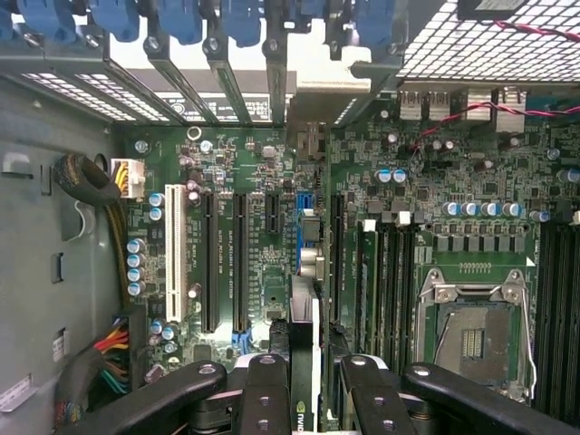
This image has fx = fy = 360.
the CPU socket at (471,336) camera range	9.4 inches.
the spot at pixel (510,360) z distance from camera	9.5 inches.
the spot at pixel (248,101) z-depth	7.0 inches.
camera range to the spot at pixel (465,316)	9.4 inches.
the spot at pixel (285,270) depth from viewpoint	9.3 inches.
